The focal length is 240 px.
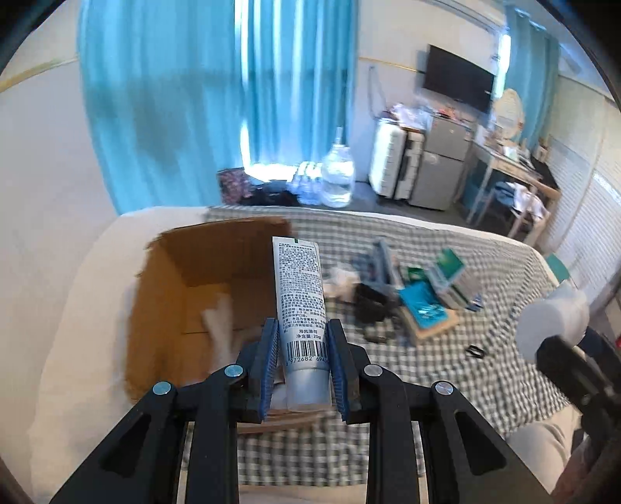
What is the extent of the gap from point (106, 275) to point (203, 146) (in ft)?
3.186

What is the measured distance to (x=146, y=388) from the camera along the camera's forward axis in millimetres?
213

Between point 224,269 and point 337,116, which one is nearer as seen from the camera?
point 224,269

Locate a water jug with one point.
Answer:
[338, 175]

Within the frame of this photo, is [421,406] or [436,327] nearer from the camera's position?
[421,406]

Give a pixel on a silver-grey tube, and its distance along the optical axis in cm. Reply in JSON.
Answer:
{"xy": [299, 295], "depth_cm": 12.5}

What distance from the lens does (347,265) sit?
1.581ft

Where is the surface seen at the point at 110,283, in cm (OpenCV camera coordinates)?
(-44.1, 4.2, 41.8)

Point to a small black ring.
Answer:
(476,352)

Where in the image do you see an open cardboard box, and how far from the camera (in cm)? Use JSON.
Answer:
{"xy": [163, 295], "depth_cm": 32.5}

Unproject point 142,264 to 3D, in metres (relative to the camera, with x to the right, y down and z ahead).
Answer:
(-0.369, 0.000, 0.463)

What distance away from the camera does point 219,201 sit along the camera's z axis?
1.440 m

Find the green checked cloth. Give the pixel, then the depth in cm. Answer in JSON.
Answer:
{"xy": [458, 366], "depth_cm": 33.1}

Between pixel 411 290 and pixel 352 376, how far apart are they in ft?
1.287

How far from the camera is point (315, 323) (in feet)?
0.372

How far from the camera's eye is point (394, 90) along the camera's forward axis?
1.437 meters

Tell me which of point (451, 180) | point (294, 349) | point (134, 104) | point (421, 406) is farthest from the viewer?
point (451, 180)

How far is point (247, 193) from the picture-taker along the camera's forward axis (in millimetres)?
1614

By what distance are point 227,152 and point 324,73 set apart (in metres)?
1.030

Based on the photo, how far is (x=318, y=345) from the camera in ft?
0.351

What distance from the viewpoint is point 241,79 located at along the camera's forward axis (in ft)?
4.757

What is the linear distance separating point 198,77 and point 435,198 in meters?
1.894
